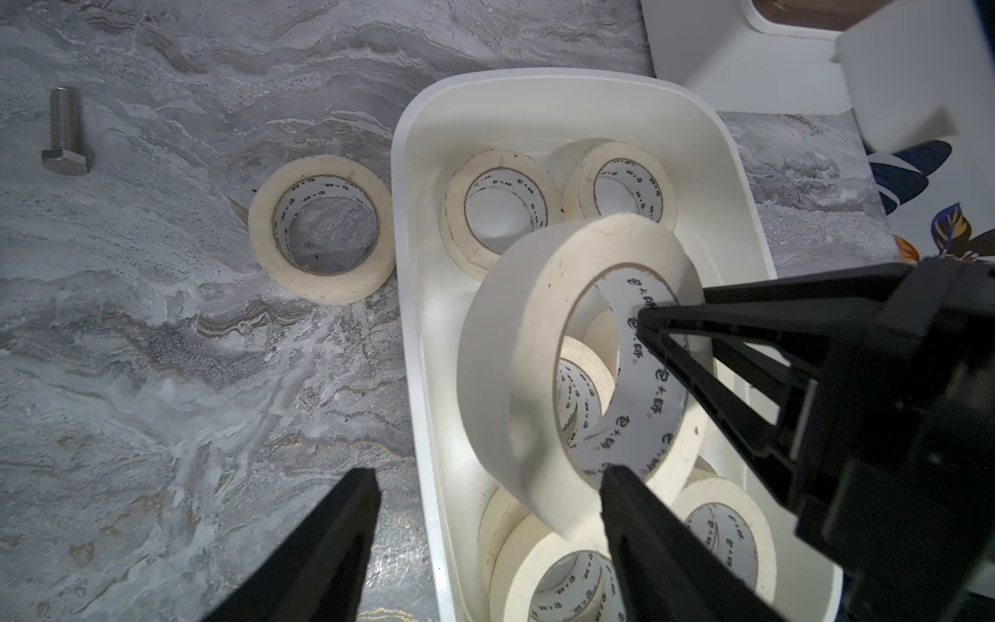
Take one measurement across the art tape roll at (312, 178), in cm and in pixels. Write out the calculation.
Real size ≈ 11.6 cm
Edges: (315, 156), (326, 303)
Apparent size = √((326 - 315)² + (303 - 156)²) = 147 px
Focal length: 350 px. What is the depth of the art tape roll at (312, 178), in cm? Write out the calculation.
Distance from the camera = focal length × real size / apparent size = 350 × 11.6 / 147 = 27.6 cm
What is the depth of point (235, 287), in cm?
29.0
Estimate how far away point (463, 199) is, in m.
0.310
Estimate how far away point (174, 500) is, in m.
0.256
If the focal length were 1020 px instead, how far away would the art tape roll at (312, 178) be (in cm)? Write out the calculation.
Distance from the camera = focal length × real size / apparent size = 1020 × 11.6 / 147 = 80.5 cm
